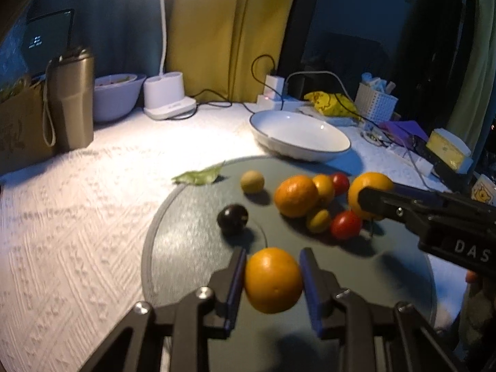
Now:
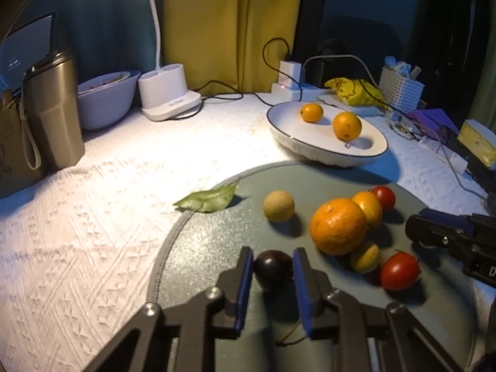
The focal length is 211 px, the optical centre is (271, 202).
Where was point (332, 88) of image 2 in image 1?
[310, 101]
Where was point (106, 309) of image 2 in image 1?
[109, 250]
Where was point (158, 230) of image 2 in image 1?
[158, 196]
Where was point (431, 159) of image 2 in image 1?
[396, 162]
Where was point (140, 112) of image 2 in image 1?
[142, 111]
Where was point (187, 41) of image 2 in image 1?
[188, 52]
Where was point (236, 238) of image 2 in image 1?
[218, 203]
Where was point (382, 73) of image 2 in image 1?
[359, 87]
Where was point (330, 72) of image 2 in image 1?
[309, 86]
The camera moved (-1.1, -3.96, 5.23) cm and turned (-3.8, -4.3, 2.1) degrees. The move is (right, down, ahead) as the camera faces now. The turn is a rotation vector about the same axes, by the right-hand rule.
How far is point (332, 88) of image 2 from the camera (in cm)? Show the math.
Same point in image 1: (310, 101)
Lens distortion: too large to triangulate
Estimated depth ≈ 41.7 cm
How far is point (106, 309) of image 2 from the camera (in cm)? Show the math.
Same point in image 1: (109, 250)
Lens distortion: too large to triangulate
Estimated depth ≈ 10.0 cm
